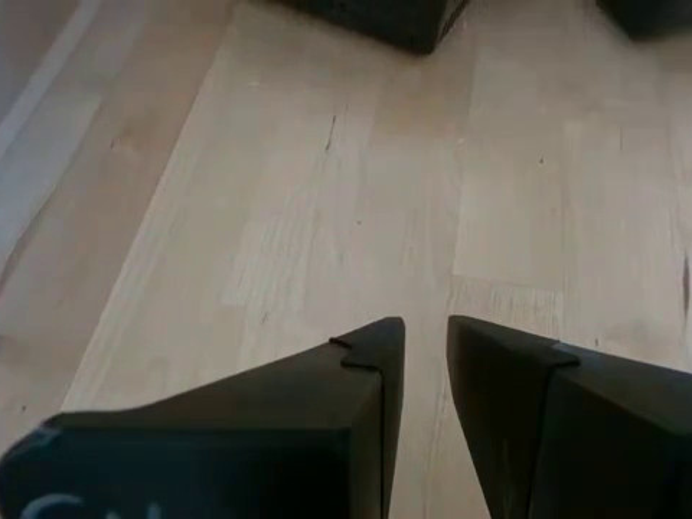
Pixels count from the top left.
whats closer to the camera point (0, 382) or point (366, 124)
Point (0, 382).
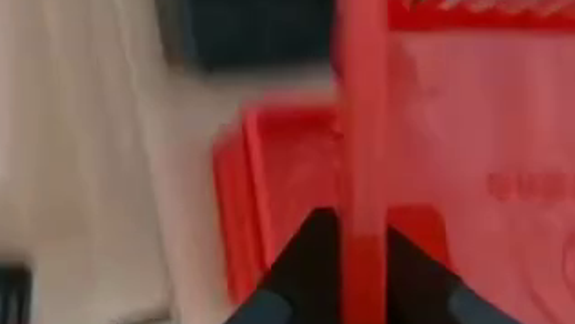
whats closer to the camera point (35, 22) or point (519, 122)
Point (519, 122).
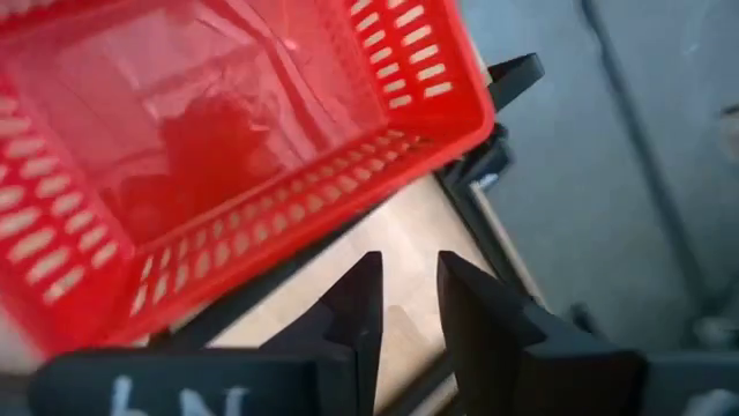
whats closer to the camera point (310, 26) or point (564, 334)
Point (564, 334).
